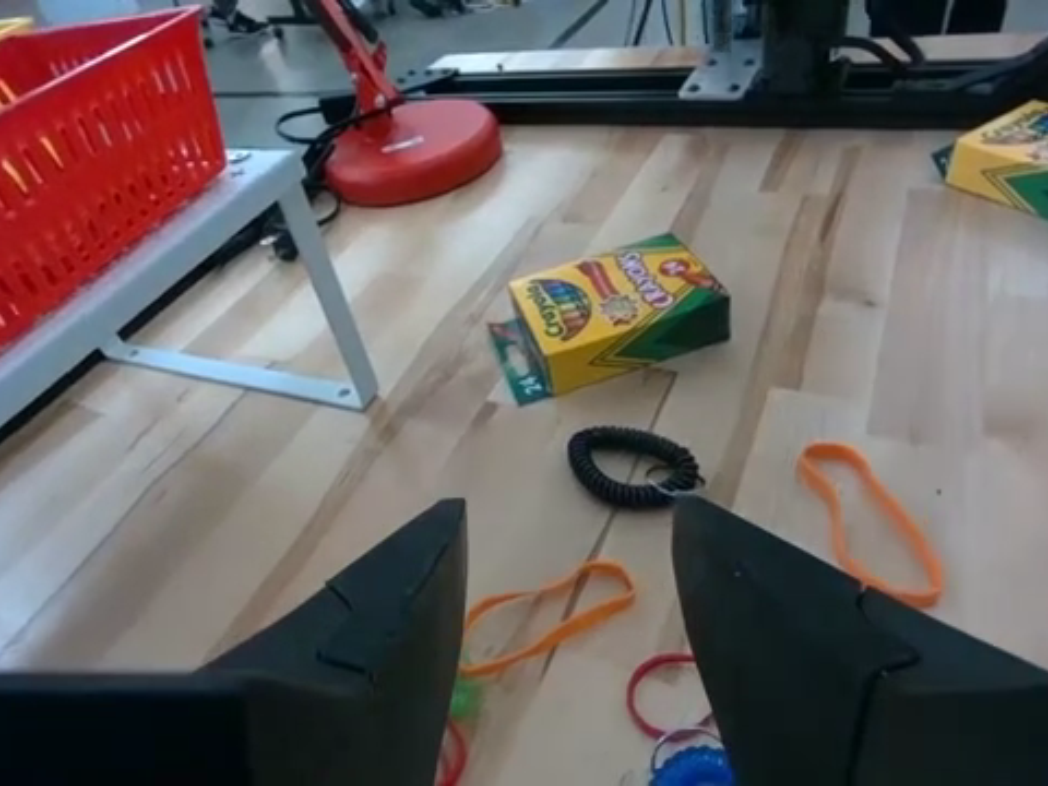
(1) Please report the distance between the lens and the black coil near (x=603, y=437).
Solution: It's roughly 321 millimeters from the lens.
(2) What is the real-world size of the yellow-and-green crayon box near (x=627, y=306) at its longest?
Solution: Probably 122 millimeters.
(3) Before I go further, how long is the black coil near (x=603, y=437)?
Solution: 54 millimeters end to end.
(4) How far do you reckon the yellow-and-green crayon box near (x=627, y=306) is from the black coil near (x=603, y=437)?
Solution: They're about 73 millimeters apart.
